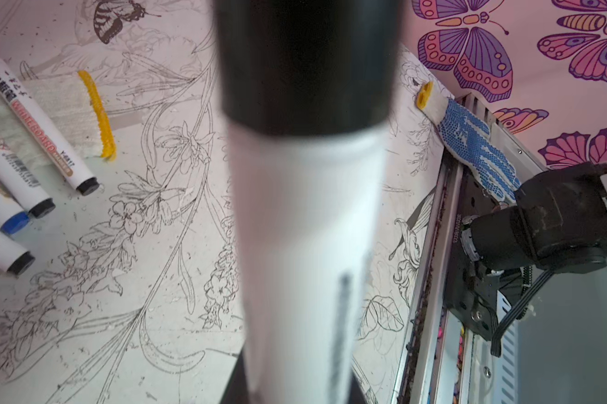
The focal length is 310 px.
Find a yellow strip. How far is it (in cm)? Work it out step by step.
Location: (109, 151)
Endpoints: (87, 71), (111, 159)
Size in the image = √((111 − 87)² + (159 − 71)²) = 91 px
Actual size ≈ 6.8 cm
Distance from the camera = focal length × actual size ÷ size in the image = 310 × 6.8 ÷ 91 = 23.2 cm
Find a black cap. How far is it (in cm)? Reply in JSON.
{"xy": [87, 188], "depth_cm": 20.1}
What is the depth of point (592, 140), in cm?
55.3
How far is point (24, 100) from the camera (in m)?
0.202
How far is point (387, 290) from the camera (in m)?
0.312
